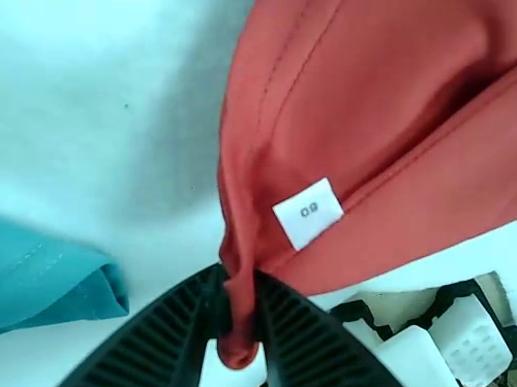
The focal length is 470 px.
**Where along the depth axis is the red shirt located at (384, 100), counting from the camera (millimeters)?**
Approximately 140 mm.

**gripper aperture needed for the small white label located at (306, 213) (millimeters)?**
About 20 mm across.

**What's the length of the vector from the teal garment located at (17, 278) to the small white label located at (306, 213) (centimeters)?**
Approximately 9.2 cm.

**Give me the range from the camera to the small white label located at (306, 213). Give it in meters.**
The depth is 0.152 m.

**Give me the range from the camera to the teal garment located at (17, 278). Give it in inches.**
It's about 5.6 in away.

